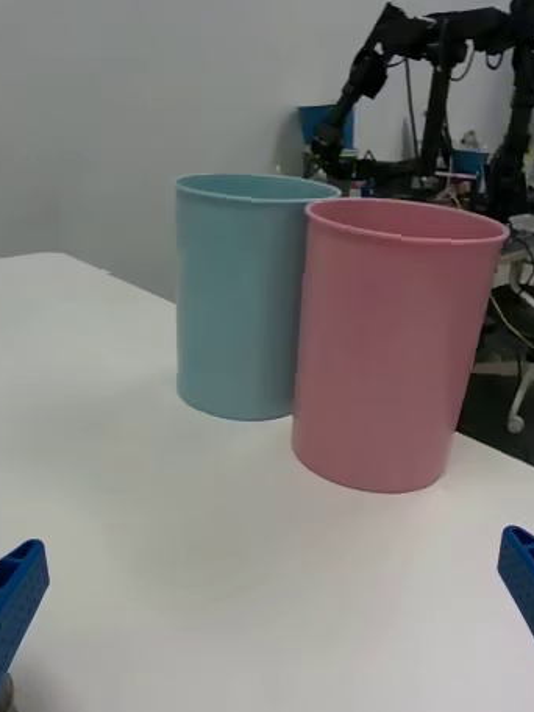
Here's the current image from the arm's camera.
[request] From this vantage point, how far off is pixel (166, 11)?
[reply] 1.70 metres.
[request] From this vantage point, how far off is pixel (81, 188)?
[reply] 1.70 metres.
[request] From this vantage point, how far off is pixel (121, 338)?
[reply] 0.79 metres.
[request] From this vantage point, how far off is pixel (292, 659)?
[reply] 0.36 metres.
[request] From this vantage point, how far off is pixel (108, 177)?
[reply] 1.75 metres.
[request] From this vantage point, how far off is pixel (498, 709)?
[reply] 0.34 metres.
